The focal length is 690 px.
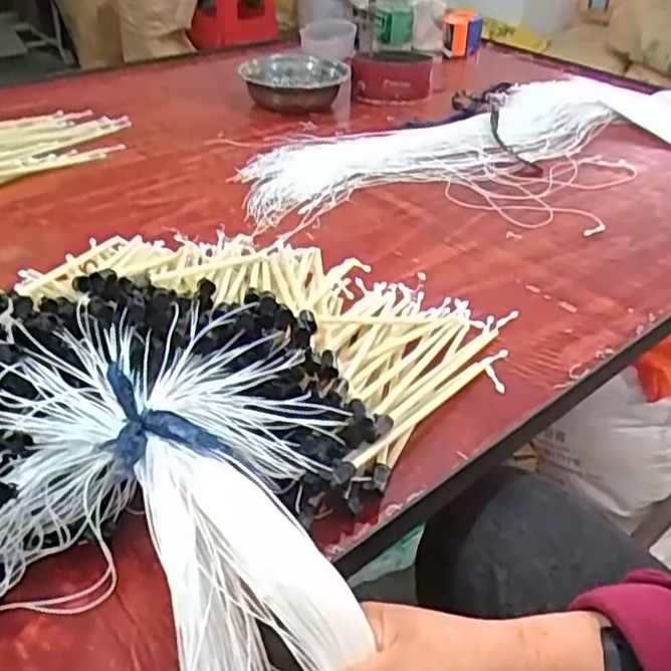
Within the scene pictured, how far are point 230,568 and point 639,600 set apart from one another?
199 mm

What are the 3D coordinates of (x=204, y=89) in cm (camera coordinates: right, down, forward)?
(-19.9, -37.2, 105.2)

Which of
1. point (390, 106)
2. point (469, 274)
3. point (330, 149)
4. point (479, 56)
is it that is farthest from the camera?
point (479, 56)

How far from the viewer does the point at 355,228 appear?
0.716 m

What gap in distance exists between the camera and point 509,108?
3.303 feet

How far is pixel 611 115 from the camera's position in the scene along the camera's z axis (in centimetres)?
100.9

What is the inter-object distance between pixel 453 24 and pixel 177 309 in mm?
1047

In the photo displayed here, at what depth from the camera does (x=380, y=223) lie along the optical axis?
729mm

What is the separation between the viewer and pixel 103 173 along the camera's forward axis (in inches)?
31.48

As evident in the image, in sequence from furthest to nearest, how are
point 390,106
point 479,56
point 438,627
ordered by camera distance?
point 479,56 > point 390,106 > point 438,627

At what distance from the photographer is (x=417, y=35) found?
1.225 meters

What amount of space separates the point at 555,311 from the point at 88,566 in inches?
16.71

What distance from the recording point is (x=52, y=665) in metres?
0.338

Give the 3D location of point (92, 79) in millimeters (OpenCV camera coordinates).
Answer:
(-366, -386, 1048)

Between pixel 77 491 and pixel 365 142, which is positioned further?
pixel 365 142

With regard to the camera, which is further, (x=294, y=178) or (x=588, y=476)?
(x=588, y=476)

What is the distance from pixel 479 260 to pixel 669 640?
42.5 cm

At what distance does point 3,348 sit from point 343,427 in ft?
0.643

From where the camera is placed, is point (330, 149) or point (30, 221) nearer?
point (30, 221)

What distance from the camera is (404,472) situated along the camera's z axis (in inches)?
17.71

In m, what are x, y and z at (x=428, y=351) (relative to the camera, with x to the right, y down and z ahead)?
(0.070, 0.012, 0.526)

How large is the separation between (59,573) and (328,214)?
0.472 metres

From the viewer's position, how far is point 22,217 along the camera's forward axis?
70.3 centimetres
